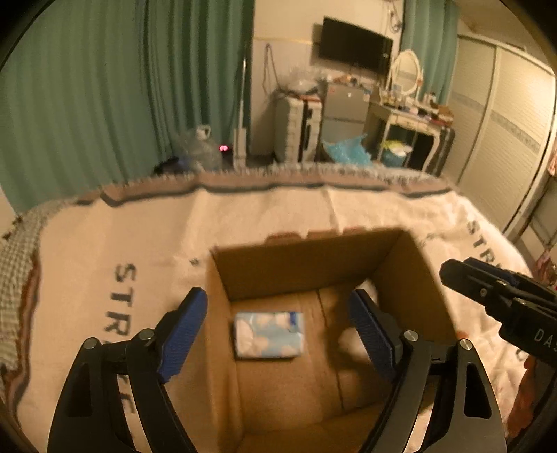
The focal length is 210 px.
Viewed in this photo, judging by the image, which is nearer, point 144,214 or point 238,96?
point 144,214

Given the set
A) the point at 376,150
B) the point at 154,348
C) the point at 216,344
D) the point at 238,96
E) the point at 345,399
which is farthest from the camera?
the point at 376,150

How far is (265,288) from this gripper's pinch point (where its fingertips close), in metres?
0.13

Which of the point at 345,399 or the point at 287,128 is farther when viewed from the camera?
the point at 287,128

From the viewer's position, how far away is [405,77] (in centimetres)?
143.5

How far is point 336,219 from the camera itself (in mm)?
360

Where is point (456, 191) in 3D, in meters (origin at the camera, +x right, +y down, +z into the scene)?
(0.576, -0.138, 0.496)

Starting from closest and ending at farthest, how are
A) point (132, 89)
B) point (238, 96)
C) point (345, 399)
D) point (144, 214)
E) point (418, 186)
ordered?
point (345, 399) < point (144, 214) < point (418, 186) < point (132, 89) < point (238, 96)

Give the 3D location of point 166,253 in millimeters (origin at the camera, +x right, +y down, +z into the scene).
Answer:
(-162, 28, 291)

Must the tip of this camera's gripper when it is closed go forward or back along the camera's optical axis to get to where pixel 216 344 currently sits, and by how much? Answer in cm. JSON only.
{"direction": "forward", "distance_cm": 2.0}

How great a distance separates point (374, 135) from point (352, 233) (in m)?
1.98

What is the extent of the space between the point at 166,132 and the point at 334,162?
150.3 centimetres

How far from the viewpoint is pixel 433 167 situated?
1857 mm

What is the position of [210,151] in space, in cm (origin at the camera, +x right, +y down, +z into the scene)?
(-44.6, -57.0, 134.9)

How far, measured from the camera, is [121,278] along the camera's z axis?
264 millimetres

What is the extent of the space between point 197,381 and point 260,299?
0.440ft

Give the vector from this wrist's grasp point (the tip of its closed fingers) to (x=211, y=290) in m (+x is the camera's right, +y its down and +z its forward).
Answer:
(-0.054, 0.013, 0.042)

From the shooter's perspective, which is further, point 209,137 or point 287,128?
point 287,128

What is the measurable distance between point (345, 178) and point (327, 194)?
3.61 inches

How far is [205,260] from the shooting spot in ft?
0.94

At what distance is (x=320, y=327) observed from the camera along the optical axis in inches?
9.76

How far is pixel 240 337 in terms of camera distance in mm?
217

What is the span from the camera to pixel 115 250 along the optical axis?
291 millimetres

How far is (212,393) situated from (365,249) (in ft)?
0.68

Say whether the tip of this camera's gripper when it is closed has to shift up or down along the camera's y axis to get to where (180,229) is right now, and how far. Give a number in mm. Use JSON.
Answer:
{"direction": "up", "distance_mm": 42}

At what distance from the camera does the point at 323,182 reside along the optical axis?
42.5cm
